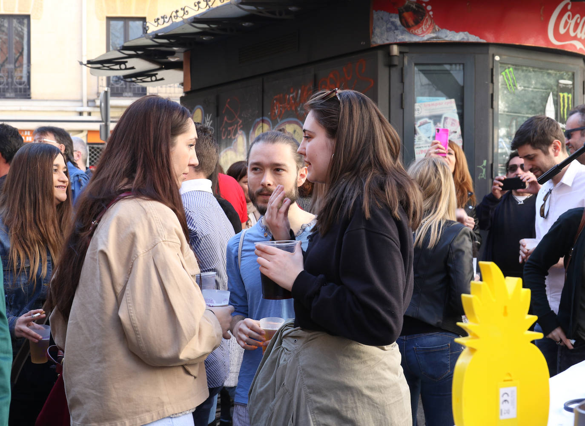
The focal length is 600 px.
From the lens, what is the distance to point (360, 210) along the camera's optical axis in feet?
6.02

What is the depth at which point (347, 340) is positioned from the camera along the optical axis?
1899 millimetres

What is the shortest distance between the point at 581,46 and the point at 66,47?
15.8 meters

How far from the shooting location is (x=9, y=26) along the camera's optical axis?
742 inches

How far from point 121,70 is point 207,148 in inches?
367

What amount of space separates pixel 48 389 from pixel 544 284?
2925 mm

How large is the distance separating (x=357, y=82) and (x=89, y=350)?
242 inches

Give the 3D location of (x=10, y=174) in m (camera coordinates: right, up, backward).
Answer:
(-1.73, 0.24, -3.64)

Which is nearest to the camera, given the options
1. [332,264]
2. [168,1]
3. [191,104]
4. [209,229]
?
[332,264]

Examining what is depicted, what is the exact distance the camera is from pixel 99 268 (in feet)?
6.24

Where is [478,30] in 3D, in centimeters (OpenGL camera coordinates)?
(226, 222, -723)

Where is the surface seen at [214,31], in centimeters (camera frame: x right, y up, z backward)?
(-125, 290, -949)

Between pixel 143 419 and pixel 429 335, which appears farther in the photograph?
pixel 429 335

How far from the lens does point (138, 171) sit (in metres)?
2.07

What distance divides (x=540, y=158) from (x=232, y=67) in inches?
257

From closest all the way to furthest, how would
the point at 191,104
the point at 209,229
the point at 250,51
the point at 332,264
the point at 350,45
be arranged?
the point at 332,264
the point at 209,229
the point at 350,45
the point at 250,51
the point at 191,104

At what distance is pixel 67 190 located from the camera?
402 centimetres

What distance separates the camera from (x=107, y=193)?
2.02 m

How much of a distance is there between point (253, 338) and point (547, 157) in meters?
3.03

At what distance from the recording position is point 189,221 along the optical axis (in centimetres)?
321

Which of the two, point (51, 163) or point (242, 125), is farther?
point (242, 125)

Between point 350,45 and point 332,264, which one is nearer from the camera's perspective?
point 332,264

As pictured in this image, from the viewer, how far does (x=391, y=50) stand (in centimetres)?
716
